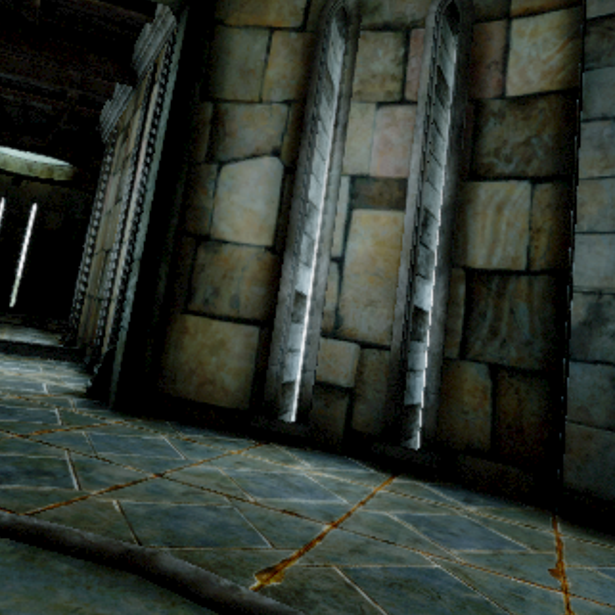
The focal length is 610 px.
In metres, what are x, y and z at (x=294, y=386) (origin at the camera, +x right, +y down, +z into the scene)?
(-0.13, 0.60, 5.28)

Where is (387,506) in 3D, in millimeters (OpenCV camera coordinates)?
(407, 999, 3499)

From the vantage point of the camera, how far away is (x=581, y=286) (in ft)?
12.8

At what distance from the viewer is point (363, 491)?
3736mm

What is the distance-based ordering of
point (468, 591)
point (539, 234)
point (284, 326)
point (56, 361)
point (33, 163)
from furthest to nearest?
1. point (33, 163)
2. point (56, 361)
3. point (284, 326)
4. point (539, 234)
5. point (468, 591)

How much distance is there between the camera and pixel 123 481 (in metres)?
3.08

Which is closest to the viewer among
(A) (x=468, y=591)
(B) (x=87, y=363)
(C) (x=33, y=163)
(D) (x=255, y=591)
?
(D) (x=255, y=591)

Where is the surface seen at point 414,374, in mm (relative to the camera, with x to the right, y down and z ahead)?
(785, 448, 4804)

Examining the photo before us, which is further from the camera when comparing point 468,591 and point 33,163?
point 33,163

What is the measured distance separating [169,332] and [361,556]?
2.73 m

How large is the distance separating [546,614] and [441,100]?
3.67m

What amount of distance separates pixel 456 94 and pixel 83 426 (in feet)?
11.7

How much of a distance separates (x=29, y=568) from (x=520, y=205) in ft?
11.8

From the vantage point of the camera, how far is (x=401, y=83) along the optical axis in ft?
15.5

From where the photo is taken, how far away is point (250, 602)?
2.00m

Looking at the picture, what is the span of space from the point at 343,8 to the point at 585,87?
2093 millimetres

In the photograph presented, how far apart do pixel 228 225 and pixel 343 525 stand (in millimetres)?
2639

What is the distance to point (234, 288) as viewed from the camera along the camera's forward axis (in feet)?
16.1

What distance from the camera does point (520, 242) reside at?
4.28 meters

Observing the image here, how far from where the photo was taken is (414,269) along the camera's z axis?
4601mm

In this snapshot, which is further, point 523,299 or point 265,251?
point 265,251

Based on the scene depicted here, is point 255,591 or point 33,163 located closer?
point 255,591

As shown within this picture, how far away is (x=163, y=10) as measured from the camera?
630cm
